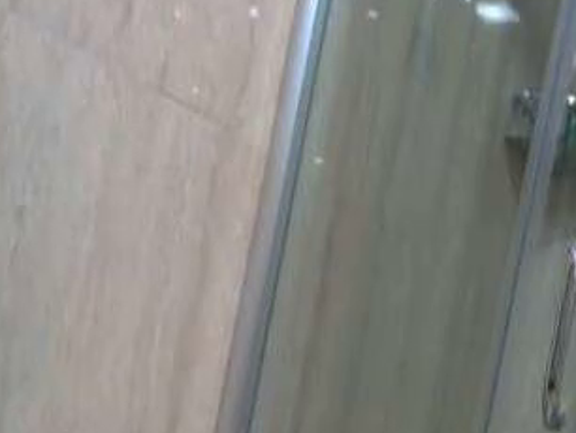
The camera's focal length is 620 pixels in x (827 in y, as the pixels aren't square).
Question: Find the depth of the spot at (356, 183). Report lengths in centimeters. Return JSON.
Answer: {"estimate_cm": 83.4}

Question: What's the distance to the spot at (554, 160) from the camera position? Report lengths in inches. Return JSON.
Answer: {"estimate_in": 26.1}

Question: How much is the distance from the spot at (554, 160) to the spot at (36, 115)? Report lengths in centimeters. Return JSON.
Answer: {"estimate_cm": 55.3}

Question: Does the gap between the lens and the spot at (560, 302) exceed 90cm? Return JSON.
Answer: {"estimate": false}

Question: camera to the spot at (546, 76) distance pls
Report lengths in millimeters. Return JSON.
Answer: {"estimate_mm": 683}

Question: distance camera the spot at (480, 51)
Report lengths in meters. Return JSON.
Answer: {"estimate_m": 0.753}

